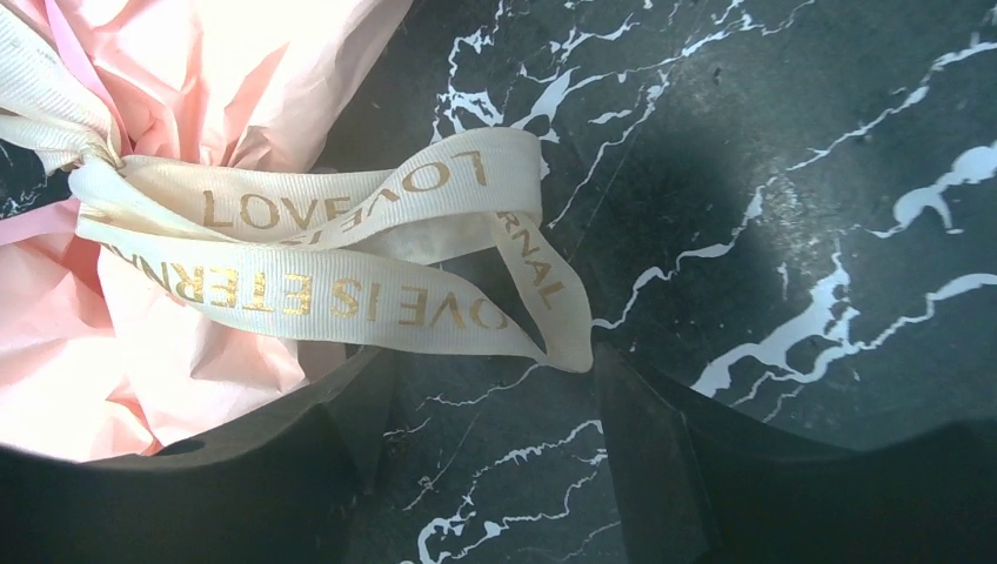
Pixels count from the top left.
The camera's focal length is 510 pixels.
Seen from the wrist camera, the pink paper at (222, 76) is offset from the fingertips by 7.0 centimetres left.
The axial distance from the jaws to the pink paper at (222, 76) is 4.8 centimetres.
